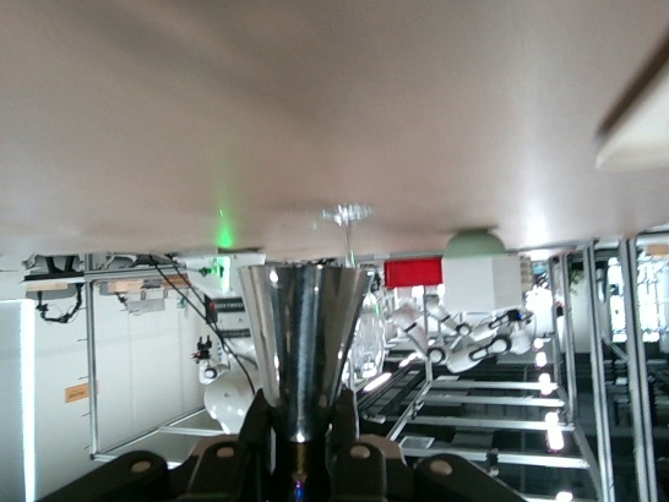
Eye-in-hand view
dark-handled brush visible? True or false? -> False.
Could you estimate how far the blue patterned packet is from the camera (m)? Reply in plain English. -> I can't find the blue patterned packet in this picture.
Distance, the point at <273, 169> to the silvery jigger @ <304, 323> (m)? Reply in plain English. -> Just about 0.234 m.
